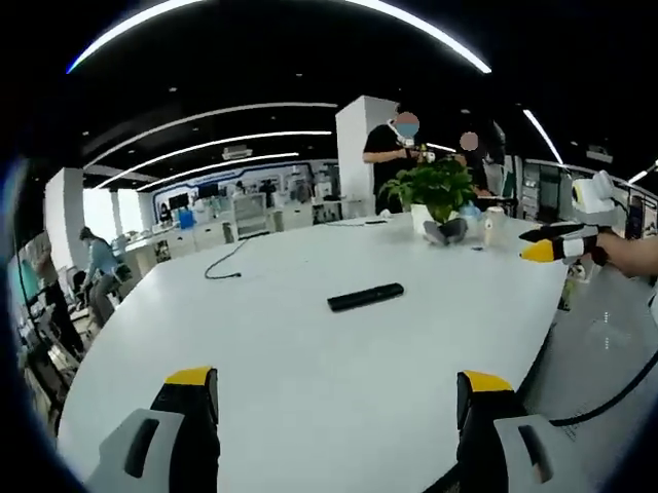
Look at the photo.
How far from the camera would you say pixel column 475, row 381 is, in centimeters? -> 8.0 centimeters
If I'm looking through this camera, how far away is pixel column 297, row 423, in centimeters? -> 17.9 centimeters
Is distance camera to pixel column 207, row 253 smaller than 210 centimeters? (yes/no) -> yes
